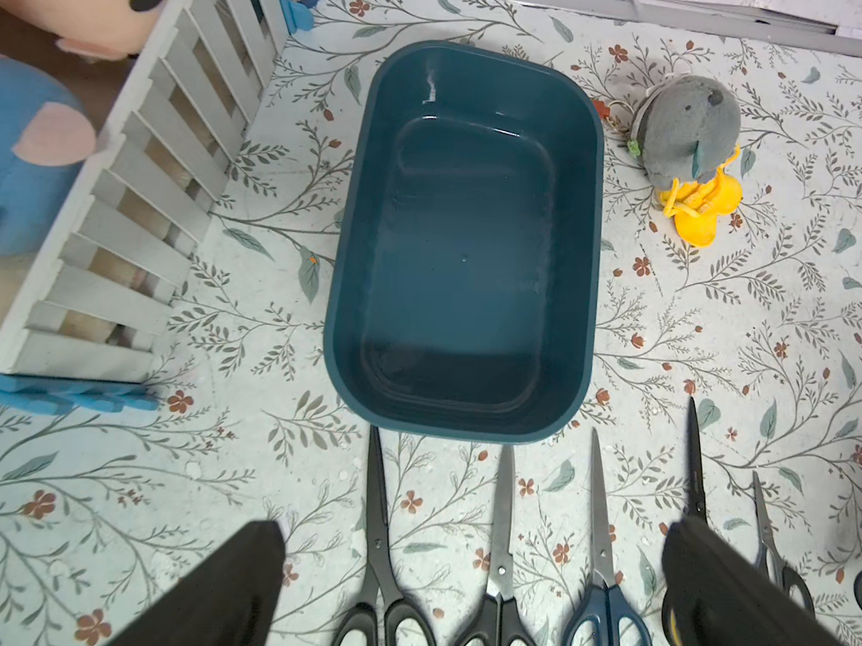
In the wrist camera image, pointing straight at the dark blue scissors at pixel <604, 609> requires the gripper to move down.
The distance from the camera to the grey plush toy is 30.9 cm.
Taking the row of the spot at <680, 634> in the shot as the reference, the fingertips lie above it.
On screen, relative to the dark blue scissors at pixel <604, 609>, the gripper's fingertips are higher.
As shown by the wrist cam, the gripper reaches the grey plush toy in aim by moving up.
